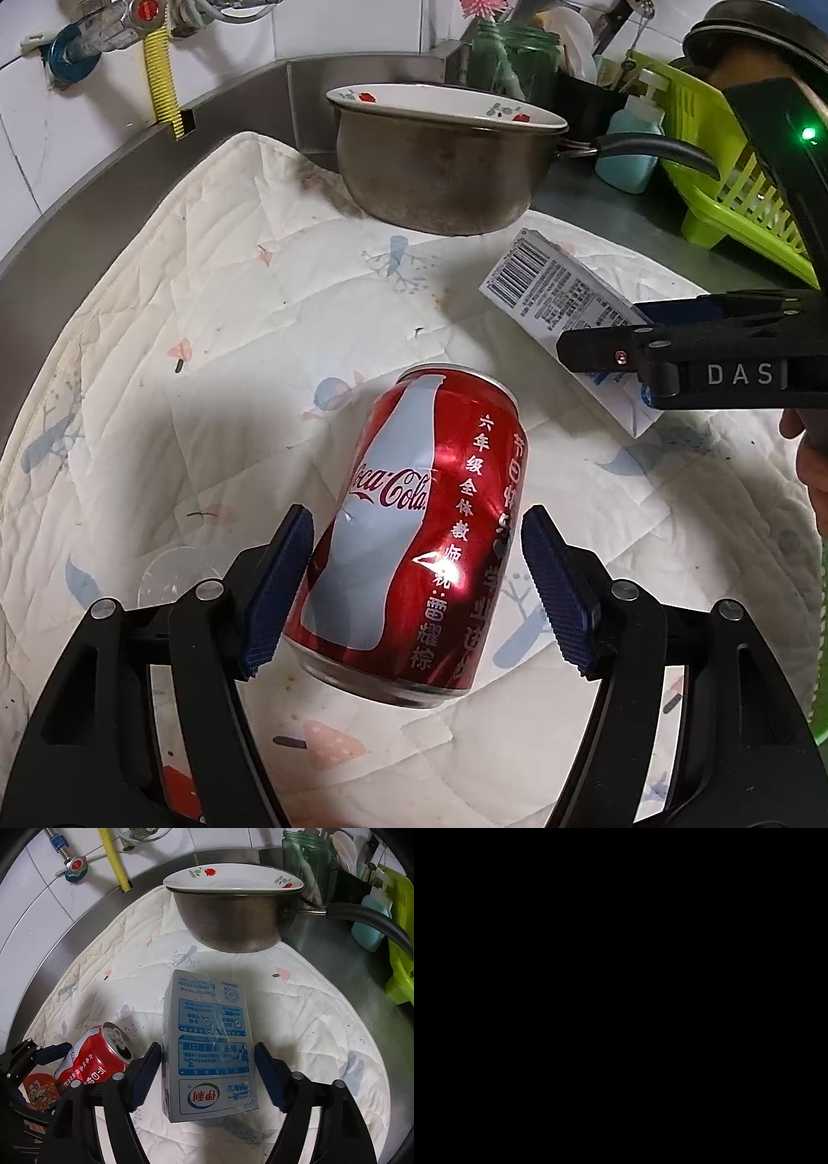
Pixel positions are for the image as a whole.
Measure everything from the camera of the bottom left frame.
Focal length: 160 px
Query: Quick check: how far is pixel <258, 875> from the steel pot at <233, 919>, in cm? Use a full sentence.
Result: The steel pot at <233, 919> lies at a distance from pixel <258, 875> of about 13.2 cm.
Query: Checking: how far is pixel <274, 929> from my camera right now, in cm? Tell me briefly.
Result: The range from the camera to pixel <274, 929> is 16.3 cm.
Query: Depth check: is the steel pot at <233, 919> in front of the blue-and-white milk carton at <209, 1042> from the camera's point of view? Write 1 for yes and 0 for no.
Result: 0
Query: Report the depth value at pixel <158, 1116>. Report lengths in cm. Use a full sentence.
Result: From the viewpoint of this photo, pixel <158, 1116> is 12.9 cm away.
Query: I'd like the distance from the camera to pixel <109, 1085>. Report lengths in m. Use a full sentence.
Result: Relative to the camera, pixel <109, 1085> sits at a depth of 0.063 m.
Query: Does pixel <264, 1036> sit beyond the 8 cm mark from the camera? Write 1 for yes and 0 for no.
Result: 1
